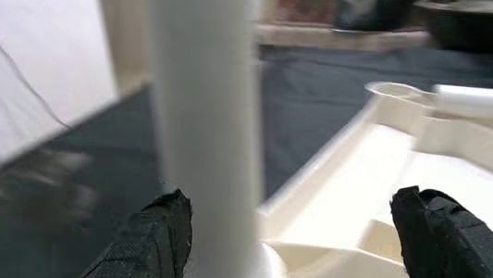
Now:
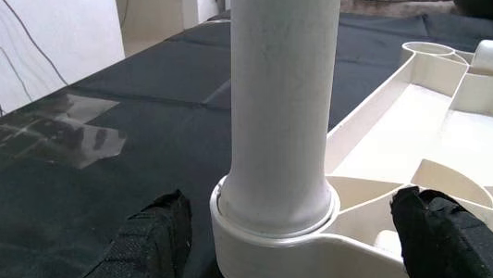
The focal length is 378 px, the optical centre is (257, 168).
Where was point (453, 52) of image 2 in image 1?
[417, 93]
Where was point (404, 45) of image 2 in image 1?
[369, 87]
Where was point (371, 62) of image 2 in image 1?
[343, 102]
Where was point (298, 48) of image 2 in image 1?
[214, 150]
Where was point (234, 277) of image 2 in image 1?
out of view
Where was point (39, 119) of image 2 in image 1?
[10, 177]
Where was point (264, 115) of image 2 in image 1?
hidden
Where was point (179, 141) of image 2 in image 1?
[147, 196]
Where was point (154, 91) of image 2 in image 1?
[128, 142]
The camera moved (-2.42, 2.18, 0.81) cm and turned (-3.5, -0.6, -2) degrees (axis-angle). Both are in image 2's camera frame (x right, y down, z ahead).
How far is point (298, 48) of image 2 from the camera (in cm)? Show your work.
Same point in image 1: (214, 150)
Lens distortion: small
Without the rotation = (214, 150) rotated by (3.5, 0.6, 2) degrees = (219, 125)
Disparity in x = 219 - 298 = -79 px
Pixels from centre = 219 - 257 = -38 px
Depth = (focal length · move right - pixels from centre · move ahead) / disparity = (378 · (-2.42) - (-38) · 0.81) / (-79) = (-914.76 - (-30.78)) / (-79) = -883.98 / (-79) = 11.2 cm
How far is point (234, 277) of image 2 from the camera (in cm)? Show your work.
Same point in image 1: out of view, so can't triangulate
Estimated depth ≈ 16.3 cm
